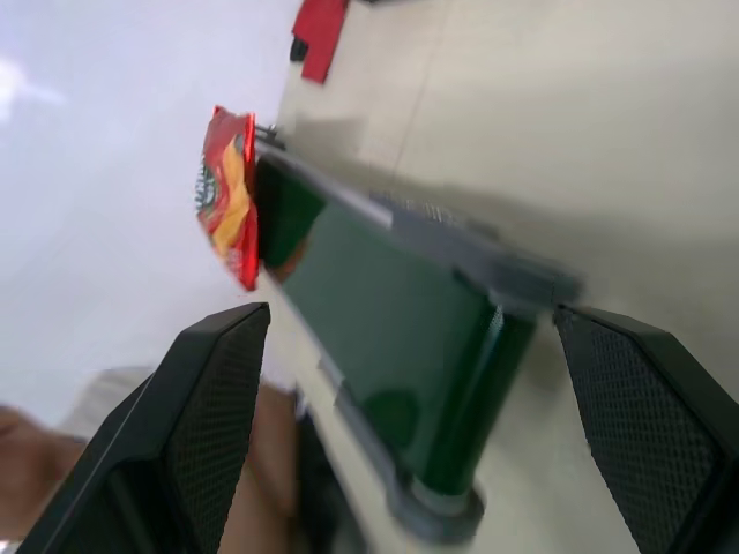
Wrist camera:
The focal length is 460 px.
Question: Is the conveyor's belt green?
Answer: Yes, it's green

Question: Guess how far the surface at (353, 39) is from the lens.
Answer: 475 millimeters.

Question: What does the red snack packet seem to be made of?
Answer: Shiny plastic or foil

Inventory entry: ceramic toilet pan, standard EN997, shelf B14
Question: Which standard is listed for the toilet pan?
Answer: EN997

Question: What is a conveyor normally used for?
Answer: It is used to move items from one place to another.

